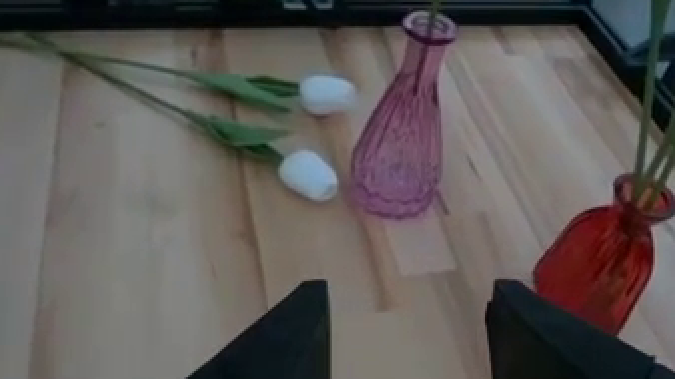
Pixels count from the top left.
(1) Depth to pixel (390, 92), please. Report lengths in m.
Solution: about 0.444 m
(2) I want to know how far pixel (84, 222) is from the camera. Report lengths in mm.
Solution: about 435 mm
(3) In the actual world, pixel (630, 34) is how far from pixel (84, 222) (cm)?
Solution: about 55.4 cm
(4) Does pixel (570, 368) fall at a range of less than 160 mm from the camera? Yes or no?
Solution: yes
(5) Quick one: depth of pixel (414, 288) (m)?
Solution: about 0.429 m
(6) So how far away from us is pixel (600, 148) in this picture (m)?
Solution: about 0.556 m
